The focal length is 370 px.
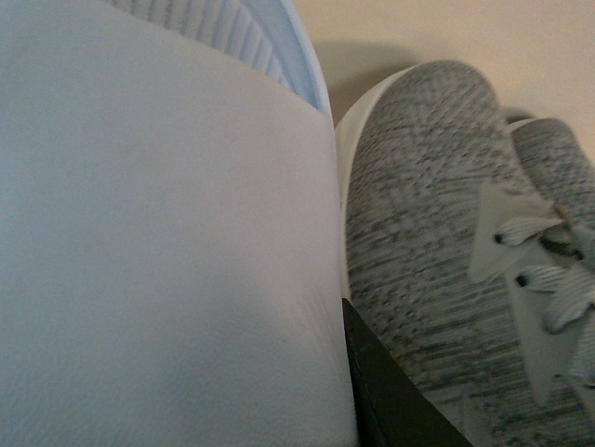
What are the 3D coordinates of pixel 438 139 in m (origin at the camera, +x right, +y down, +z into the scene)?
(0.055, -0.035, 0.145)

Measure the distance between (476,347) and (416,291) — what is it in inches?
0.94

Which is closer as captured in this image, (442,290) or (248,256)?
(248,256)

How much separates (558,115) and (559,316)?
17.2cm

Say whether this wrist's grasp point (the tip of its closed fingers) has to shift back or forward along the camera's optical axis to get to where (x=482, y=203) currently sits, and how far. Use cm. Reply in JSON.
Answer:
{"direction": "forward", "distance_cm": 2.8}

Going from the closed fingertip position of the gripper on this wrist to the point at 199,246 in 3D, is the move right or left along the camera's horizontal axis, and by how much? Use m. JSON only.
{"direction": "left", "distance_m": 0.024}

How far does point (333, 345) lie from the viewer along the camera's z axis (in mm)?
73

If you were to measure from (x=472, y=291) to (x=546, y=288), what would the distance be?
0.020 metres

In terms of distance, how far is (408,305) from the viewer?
121 mm

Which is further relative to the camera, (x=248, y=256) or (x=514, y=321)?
(x=514, y=321)

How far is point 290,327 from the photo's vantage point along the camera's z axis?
66 millimetres

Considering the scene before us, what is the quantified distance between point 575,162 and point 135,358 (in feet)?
0.783

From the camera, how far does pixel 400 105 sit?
0.503 ft

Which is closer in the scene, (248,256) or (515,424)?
(248,256)

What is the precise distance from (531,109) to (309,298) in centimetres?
21.6

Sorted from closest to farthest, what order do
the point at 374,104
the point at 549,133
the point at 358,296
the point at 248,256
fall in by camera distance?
1. the point at 248,256
2. the point at 358,296
3. the point at 374,104
4. the point at 549,133

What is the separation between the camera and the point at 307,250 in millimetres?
73

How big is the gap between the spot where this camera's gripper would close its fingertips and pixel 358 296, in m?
0.032

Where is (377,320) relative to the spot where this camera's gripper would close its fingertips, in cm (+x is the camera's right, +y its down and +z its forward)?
(1.9, 0.9, 2.4)

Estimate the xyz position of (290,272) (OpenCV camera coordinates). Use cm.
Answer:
(-0.1, 0.8, 6.9)

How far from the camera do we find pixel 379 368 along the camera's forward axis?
7.1 cm

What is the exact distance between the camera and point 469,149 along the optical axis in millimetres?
144

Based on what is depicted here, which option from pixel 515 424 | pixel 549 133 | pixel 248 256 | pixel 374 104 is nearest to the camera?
pixel 248 256

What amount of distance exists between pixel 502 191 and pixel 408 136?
0.040 meters

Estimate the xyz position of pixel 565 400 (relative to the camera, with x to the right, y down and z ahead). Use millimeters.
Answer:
(70, 45, 95)

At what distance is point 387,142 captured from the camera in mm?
147

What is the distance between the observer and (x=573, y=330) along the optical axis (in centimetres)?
10.0
